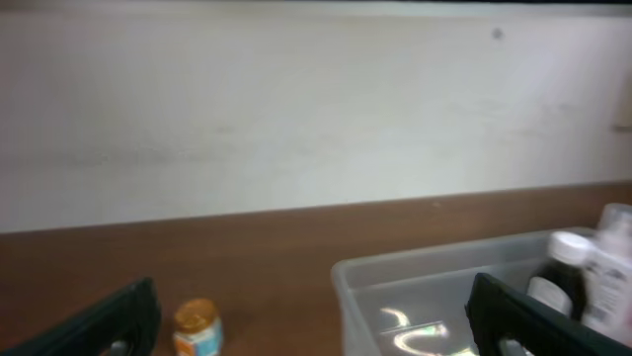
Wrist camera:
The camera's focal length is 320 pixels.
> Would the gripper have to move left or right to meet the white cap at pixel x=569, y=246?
right
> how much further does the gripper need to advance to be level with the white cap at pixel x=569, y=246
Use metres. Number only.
0.183
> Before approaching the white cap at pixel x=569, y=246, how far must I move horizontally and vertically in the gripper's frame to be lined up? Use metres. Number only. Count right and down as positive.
0.250, 0.127
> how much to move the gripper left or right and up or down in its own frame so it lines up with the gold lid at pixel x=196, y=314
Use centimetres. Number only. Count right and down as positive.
-12.4, 19.6
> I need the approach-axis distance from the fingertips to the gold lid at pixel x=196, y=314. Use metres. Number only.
0.160
